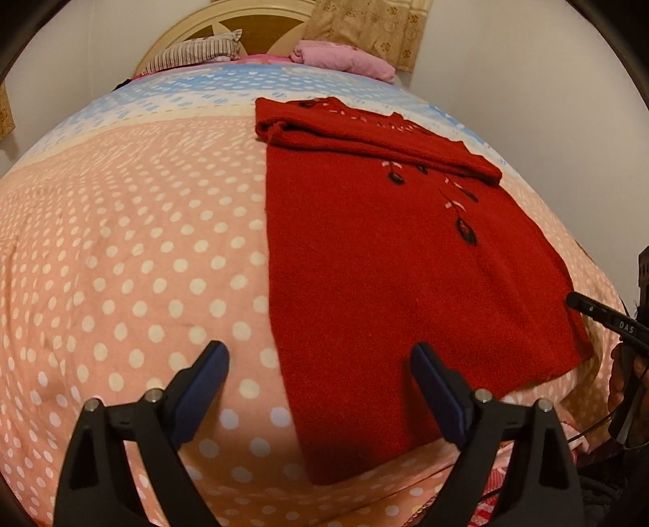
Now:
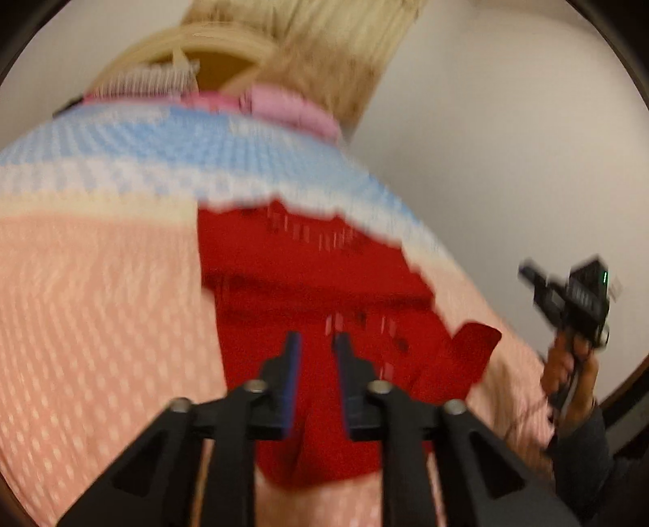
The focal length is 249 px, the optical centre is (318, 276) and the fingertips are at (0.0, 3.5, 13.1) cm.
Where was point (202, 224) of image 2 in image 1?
[259, 105]
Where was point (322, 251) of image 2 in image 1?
[380, 127]
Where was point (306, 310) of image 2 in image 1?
[363, 154]
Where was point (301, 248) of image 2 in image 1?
[359, 122]
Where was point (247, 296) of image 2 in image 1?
[302, 136]
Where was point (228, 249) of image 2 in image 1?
[283, 111]
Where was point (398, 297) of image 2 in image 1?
[462, 161]
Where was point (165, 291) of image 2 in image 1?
[219, 142]
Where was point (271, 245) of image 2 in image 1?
[328, 116]
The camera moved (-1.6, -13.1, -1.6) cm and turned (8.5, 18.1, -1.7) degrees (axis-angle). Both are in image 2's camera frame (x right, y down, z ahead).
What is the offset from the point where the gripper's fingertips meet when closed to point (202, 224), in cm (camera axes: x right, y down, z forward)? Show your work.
Same point in image 1: (259, 105)
Lens distortion: too large to triangulate
Estimated depth ≈ 30.6 cm
Right of the camera ≈ -15.6 cm
Down from the camera ≈ -7.0 cm
Offset = (right, down, depth) - fingertips = (-15.6, -7.0, 30.6) - (0.0, 3.5, 13.1) = (-15.6, -10.5, 17.5) cm
Between the fingers? no
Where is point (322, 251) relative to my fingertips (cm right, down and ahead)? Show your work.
Same point in image 1: (380, 127)
Lens distortion: too large to triangulate
Estimated depth ≈ 36.7 cm
Right of the camera = (x - centre x) * depth / focal length = (322 - 318) * 36.7 / 249 = 0.6 cm
Down from the camera = (y - centre y) * depth / focal length = (251 - 276) * 36.7 / 249 = -3.7 cm
Offset = (right, down, depth) - fingertips = (0.6, -3.7, 36.7) - (0.0, 3.5, 13.1) = (0.6, -7.2, 23.6) cm
Between the fingers? no
